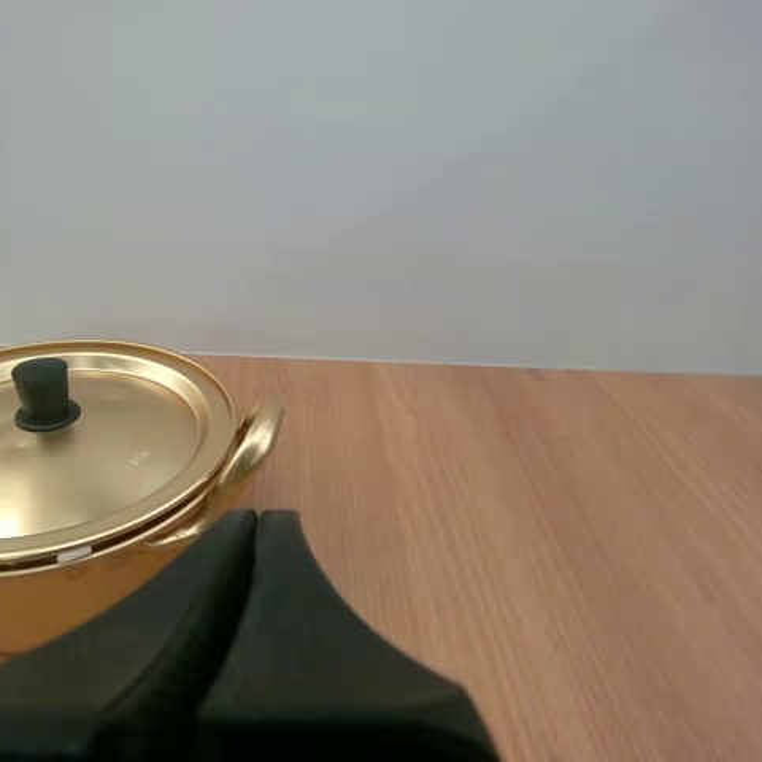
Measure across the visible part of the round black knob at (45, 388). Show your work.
Real size ≈ 3.2 cm
Opposite edges: (43, 357), (48, 430)
Size in pixels = √((48 − 43)² + (430 − 357)²) = 73 px
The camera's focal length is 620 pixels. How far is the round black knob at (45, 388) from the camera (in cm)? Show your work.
Depth = focal length × real size / size in pixels = 620 × 3.2 / 73 = 27.2 cm
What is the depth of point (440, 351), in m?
0.51
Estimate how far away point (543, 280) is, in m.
0.48
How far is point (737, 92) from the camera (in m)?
0.41
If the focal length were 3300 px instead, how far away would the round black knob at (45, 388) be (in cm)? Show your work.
Depth = focal length × real size / size in pixels = 3300 × 3.2 / 73 = 144.7 cm
